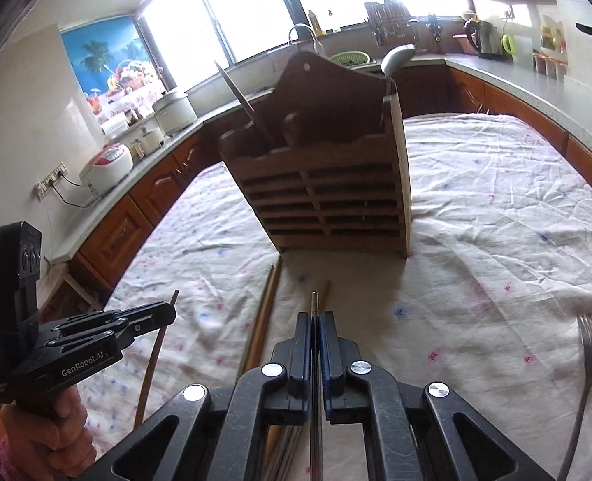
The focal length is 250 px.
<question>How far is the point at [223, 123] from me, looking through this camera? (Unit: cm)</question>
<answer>138.7 cm</answer>
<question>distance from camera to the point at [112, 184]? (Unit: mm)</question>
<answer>1047 mm</answer>
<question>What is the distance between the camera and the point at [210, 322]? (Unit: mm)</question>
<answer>239 mm</answer>
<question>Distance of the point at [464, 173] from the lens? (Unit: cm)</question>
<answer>26.4 cm</answer>
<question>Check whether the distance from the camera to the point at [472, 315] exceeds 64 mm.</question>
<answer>Yes</answer>
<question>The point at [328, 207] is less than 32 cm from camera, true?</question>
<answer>Yes</answer>
